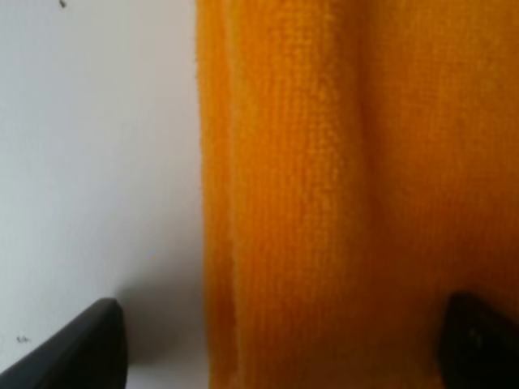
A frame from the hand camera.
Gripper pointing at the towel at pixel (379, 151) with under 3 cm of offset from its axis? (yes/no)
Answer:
No.
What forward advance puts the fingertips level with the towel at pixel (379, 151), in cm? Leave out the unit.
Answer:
0.6
